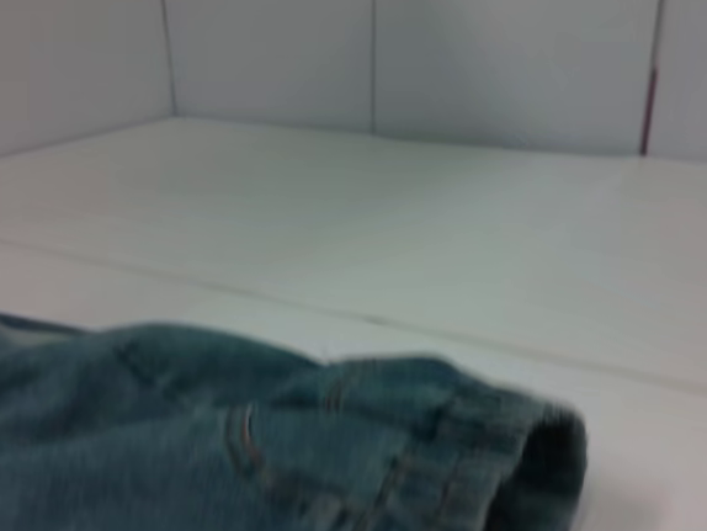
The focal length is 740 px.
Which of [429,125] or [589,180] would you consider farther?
[429,125]

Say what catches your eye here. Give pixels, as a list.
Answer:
- waist (530,457)

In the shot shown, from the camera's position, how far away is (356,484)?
0.966 ft

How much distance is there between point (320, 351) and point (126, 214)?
39.8cm

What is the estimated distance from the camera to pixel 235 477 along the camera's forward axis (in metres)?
0.304

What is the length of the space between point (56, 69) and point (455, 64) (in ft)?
1.854

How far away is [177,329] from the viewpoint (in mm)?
399

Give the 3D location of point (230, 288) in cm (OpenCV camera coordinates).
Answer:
(-9.9, 1.9, 60.3)

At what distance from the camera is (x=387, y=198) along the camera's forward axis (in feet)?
2.762

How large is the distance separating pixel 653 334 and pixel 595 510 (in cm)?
20.2

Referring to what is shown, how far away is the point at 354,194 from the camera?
0.867 meters

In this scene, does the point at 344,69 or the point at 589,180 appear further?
the point at 344,69

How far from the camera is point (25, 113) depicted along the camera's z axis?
1.044m

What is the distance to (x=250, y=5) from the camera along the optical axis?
1152 mm

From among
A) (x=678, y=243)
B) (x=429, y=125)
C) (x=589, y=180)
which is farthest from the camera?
(x=429, y=125)

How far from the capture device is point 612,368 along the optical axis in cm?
46.8

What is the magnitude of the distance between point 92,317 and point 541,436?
1.185 ft

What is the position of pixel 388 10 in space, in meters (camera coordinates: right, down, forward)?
(0.050, -0.362, 1.060)
